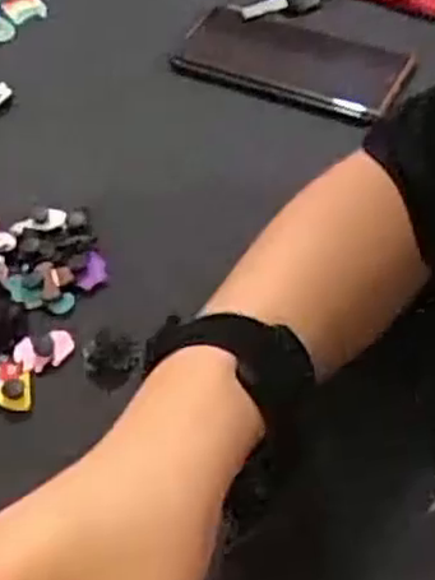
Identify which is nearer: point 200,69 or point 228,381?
point 228,381

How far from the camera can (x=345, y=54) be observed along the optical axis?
57.5cm

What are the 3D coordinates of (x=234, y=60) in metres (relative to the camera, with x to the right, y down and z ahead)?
(0.012, -0.160, 0.578)

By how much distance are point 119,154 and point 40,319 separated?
5.36 inches

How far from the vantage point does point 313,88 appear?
569mm

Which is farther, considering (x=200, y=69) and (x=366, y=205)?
(x=200, y=69)

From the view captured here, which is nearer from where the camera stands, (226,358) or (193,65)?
(226,358)

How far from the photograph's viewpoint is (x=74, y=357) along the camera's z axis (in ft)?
1.48

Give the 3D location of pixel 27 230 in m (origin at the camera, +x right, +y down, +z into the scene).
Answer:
(-0.112, -0.036, 0.501)

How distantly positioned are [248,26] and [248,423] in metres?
0.41

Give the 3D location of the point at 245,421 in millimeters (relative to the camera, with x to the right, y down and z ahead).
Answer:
(9, 42, 266)

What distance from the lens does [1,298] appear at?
1.530ft

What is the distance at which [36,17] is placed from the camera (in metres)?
0.65

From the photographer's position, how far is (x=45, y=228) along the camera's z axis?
1.655 ft

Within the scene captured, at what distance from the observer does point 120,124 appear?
1.801 feet

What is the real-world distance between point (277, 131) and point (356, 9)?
13.5 cm

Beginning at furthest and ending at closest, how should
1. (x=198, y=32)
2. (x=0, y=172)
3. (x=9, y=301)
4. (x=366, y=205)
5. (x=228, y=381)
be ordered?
(x=198, y=32)
(x=0, y=172)
(x=9, y=301)
(x=366, y=205)
(x=228, y=381)

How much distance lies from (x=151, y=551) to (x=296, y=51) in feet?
1.43

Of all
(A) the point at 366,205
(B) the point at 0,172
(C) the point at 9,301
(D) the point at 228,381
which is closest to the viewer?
(D) the point at 228,381

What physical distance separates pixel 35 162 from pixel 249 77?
0.16 metres

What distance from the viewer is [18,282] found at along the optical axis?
0.48 meters

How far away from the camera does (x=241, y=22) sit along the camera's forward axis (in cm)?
60.4

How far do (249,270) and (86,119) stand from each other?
242 millimetres
